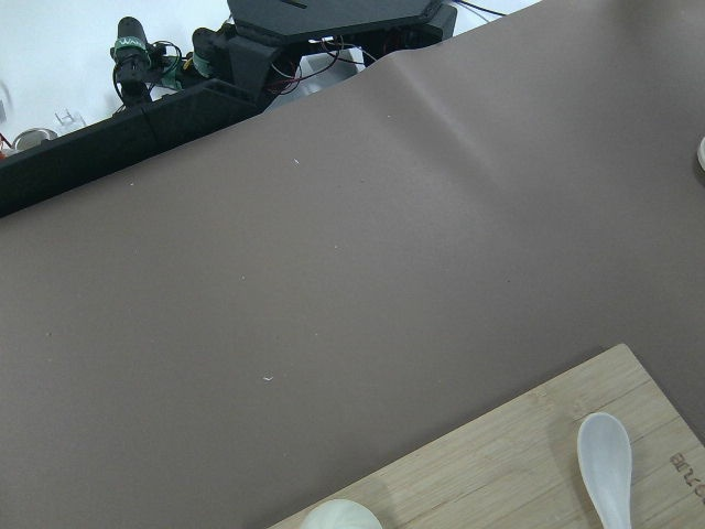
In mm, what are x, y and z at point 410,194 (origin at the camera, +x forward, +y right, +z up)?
(492, 55, 70)

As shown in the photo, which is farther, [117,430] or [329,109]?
[329,109]

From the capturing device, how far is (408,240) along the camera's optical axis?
468mm

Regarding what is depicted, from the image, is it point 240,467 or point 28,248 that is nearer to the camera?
point 240,467

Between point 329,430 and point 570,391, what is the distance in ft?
0.602

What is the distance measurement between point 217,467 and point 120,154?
31.2 centimetres

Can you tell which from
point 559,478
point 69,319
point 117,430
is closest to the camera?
point 559,478

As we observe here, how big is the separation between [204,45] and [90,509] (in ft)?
1.685

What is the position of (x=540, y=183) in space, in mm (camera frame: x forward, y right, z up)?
(496, 181, 81)

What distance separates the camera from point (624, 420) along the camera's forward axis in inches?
14.78

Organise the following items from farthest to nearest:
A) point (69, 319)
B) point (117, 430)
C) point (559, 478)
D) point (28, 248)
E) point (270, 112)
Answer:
point (270, 112) → point (28, 248) → point (69, 319) → point (117, 430) → point (559, 478)

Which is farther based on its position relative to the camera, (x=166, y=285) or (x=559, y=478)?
(x=166, y=285)

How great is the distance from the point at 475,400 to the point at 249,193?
0.279 meters

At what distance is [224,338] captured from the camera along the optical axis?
42.5 cm

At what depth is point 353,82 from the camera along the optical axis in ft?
1.848

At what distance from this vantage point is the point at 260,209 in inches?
19.10

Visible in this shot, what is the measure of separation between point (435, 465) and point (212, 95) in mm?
395

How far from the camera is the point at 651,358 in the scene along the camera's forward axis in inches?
16.23

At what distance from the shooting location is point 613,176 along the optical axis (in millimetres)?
499

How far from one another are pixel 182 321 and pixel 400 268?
0.193m

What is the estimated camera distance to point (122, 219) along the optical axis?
18.96 inches

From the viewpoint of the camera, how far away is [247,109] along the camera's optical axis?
54.6cm

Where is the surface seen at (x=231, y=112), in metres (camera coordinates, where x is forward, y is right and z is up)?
(0.537, -0.127, 0.162)
